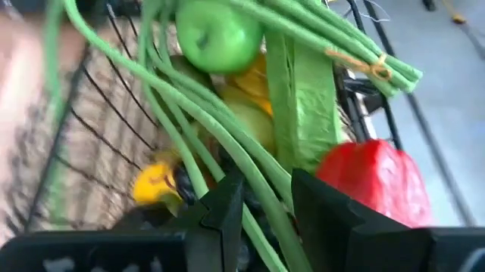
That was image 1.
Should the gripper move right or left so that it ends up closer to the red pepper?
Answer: right
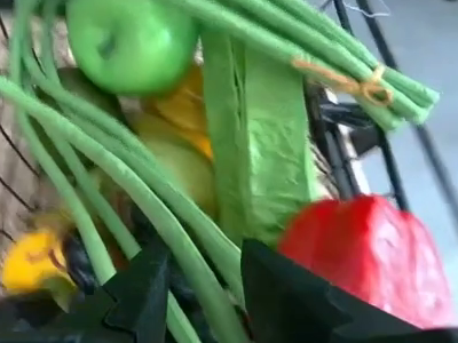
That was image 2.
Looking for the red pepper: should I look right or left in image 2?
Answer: right
